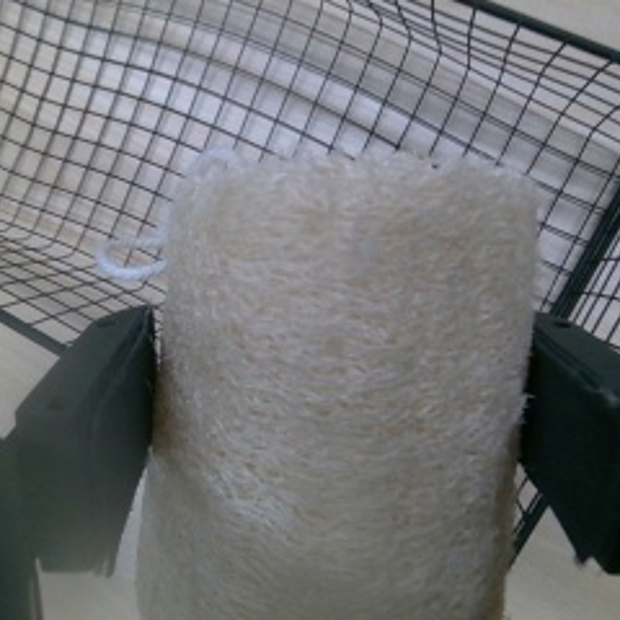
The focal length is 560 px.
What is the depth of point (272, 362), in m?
0.072
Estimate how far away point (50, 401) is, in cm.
7.0
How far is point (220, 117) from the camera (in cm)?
24.2
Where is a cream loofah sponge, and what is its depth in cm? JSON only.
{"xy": [344, 388], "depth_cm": 7.0}
